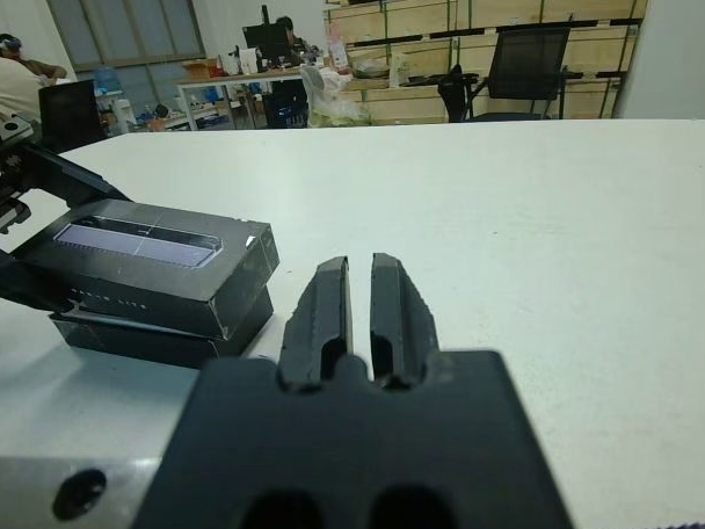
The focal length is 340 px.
The vector from the shallow black box at x=165, y=334 to the spot at pixel x=463, y=52 has a length of one hundred eight inches.
Between the spot at pixel x=511, y=67 and the shallow black box at x=165, y=334, the one closer to the camera is the shallow black box at x=165, y=334.
As far as I can tell, the spot at pixel x=413, y=167 is sixteen inches from the camera.
The spot at pixel x=331, y=151 lies at roughly twenty inches from the camera.
Measured from the camera, the spot at pixel x=81, y=211 is seven inches away.
From where the picture was taken, the spot at pixel x=384, y=120 is about one hundred three inches away.
Of the spot at pixel x=285, y=251 and the spot at pixel x=463, y=52, the camera is closer to the spot at pixel x=285, y=251.
